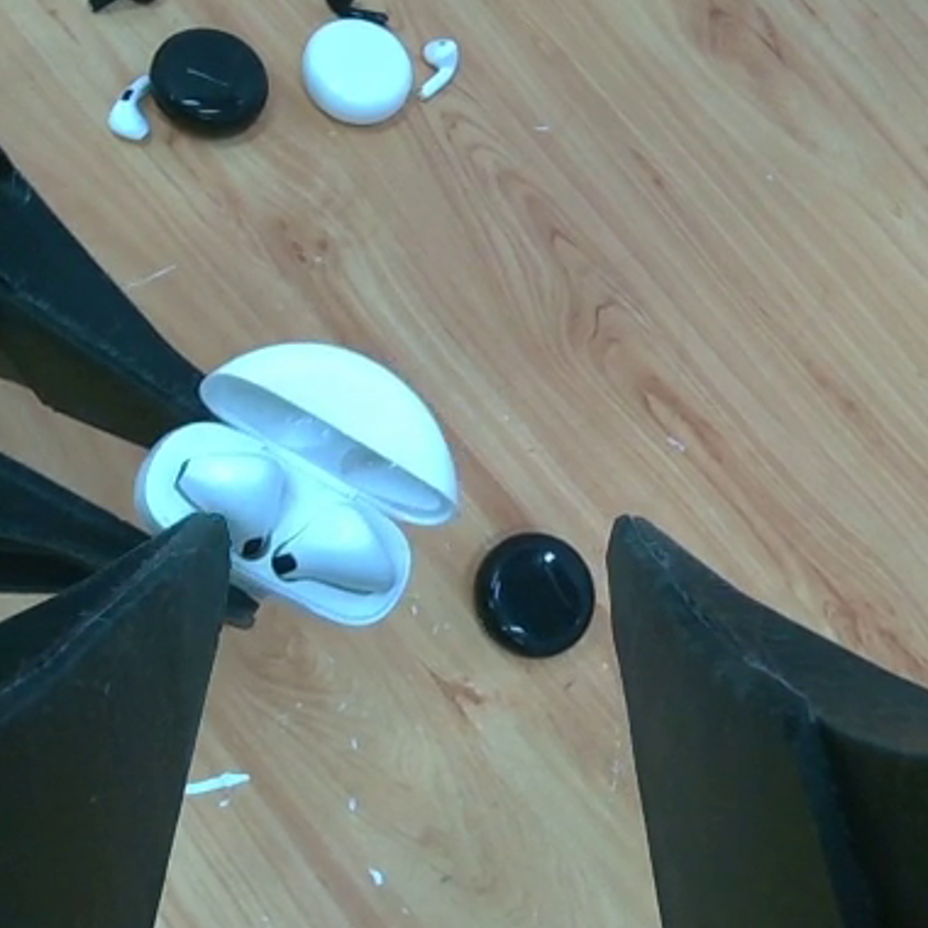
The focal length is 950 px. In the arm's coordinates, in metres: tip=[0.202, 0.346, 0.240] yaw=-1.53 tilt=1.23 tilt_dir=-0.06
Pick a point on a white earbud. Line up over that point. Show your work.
White earbud: at (440, 54)
Where the gripper would land: (399, 556)
Offset right in the picture ≈ 0.057 m
Offset up in the picture ≈ 0.279 m
Picture right, in the arm's axes = (cos(yaw), sin(yaw)) = (cos(-1.53), sin(-1.53)) = (0.041, -0.999)
Picture up, in the arm's axes = (-sin(yaw), cos(yaw)) = (0.999, 0.041)
Move = offset right × picture right + offset up × picture up = 0.057 × (0.041, -0.999) + 0.279 × (0.999, 0.041) = (0.281, -0.046) m
Goal = tip + move = (0.202, 0.346) + (0.281, -0.046) = (0.483, 0.300) m
Length of the move = √(0.281² + (-0.046)²) = 0.285 m
Lined up to begin with (within 0.02 m)? 0.285 ≥ 0.02, so no
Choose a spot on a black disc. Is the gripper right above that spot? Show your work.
Black disc: at (531, 580)
Where the gripper would land: (399, 556)
Offset right in the picture ≈ 0.094 m
Offset up in the picture ≈ 0.034 m (measured in the arm's xy plane; from this camera angle, the point appears below the landing spot)
Picture right, in the arm's axes = (cos(yaw), sin(yaw)) = (cos(-1.53), sin(-1.53)) = (0.041, -0.999)
Picture up, in the arm's axes = (-sin(yaw), cos(yaw)) = (0.999, 0.041)
Move = offset right × picture right + offset up × picture up = 0.094 × (0.041, -0.999) + 0.034 × (0.999, 0.041) = (0.038, -0.093) m
Goal = tip + move = (0.202, 0.346) + (0.038, -0.093) = (0.240, 0.253) m
Length of the move = √(0.038² + (-0.093)²) = 0.100 m
Lined up (within 0.02 m)? 0.100 ≥ 0.02, so no
